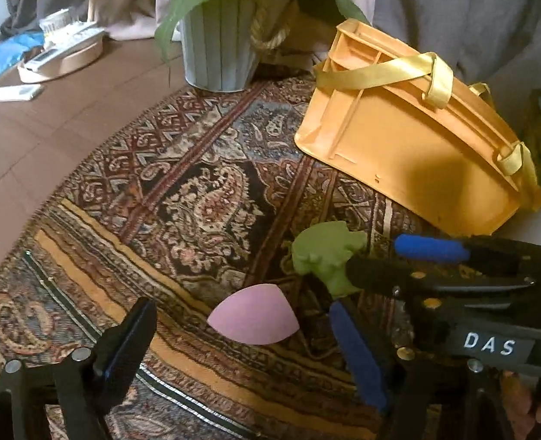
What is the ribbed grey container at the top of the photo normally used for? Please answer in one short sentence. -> It is normally used for holding a plant.
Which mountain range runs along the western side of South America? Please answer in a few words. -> The Andes Mountains
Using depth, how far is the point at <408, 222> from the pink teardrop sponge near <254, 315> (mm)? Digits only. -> 213
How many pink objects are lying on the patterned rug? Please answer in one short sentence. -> There is one pink object lying on the rug.
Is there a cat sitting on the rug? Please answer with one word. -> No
